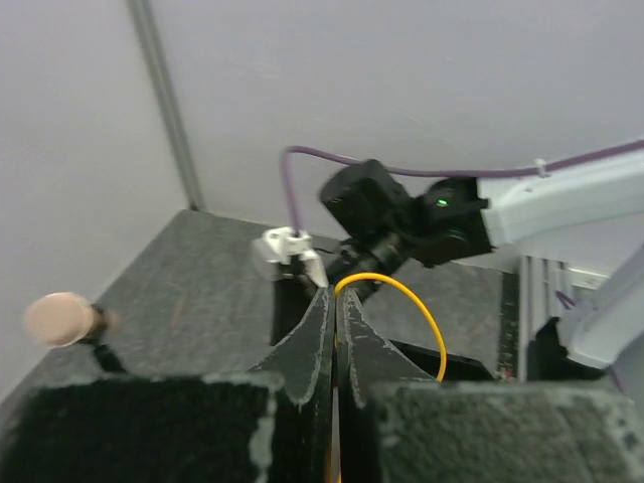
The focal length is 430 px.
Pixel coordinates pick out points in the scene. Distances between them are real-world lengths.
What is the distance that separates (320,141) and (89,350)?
0.541m

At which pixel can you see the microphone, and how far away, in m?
(59, 319), 0.398 m

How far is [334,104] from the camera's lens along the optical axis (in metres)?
0.768

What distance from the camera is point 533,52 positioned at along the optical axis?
0.609 m

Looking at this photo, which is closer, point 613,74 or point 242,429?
point 242,429

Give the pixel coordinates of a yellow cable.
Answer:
[373, 276]

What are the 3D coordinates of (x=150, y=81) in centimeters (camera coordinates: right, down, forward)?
(-32.6, -30.7, 84.0)

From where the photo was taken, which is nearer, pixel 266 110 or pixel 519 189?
pixel 519 189

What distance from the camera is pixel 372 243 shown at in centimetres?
43.6

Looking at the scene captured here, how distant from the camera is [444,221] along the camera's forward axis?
403 millimetres

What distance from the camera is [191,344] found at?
2.383ft

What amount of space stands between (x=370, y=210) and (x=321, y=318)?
12.54 inches

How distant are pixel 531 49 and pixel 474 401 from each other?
0.708 metres

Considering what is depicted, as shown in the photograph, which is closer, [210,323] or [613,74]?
[613,74]

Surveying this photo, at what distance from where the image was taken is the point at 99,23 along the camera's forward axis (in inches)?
27.83

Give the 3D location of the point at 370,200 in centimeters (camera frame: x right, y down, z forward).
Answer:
(4.8, -3.9, 41.8)

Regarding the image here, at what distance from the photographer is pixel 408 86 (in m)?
0.704

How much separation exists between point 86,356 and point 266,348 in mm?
293

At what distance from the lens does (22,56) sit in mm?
607
